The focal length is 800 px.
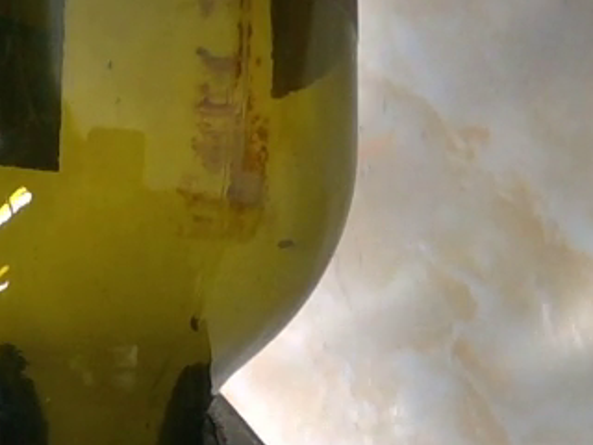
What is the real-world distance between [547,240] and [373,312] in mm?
42

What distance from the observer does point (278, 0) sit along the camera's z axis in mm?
97

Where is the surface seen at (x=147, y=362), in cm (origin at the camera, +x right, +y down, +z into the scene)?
(-1.8, 1.7, 9.6)

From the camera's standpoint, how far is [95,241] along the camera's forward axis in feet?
0.295

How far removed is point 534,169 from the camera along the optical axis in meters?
0.185

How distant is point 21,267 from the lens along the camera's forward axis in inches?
3.54

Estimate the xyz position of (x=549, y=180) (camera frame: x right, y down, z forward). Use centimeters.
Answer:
(5.2, -0.8, 18.4)

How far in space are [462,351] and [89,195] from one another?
12.1 cm

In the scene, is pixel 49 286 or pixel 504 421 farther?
pixel 504 421

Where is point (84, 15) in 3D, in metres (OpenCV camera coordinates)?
(-0.024, -0.023, 0.088)

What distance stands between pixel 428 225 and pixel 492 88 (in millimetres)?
33

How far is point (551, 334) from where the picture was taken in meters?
0.181

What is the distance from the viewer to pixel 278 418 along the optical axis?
8.30 inches

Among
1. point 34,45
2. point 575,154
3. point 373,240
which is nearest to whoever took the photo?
point 34,45

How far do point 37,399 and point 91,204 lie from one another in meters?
0.027

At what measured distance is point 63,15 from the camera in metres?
0.088

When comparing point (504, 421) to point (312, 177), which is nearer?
point (312, 177)

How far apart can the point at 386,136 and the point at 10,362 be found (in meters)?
0.126

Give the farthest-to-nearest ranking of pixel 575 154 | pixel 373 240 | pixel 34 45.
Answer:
pixel 373 240, pixel 575 154, pixel 34 45

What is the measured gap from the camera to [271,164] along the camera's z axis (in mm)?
97

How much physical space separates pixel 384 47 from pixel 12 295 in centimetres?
13.5

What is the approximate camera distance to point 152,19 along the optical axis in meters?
0.090
